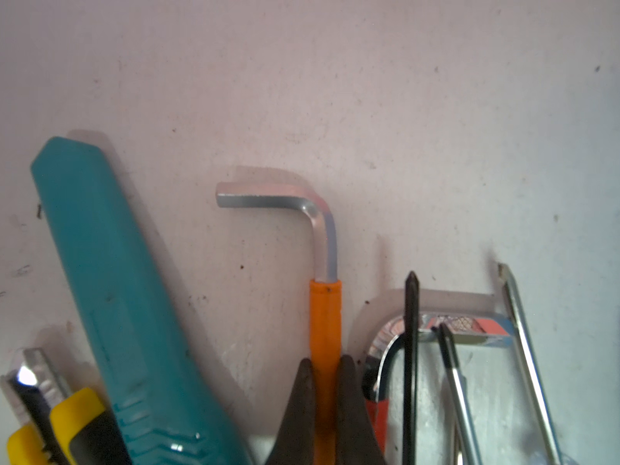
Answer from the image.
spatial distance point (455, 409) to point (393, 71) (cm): 11.7
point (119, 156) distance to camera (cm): 9.9
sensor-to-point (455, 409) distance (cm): 9.2
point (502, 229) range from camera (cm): 9.4
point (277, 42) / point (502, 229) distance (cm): 10.5
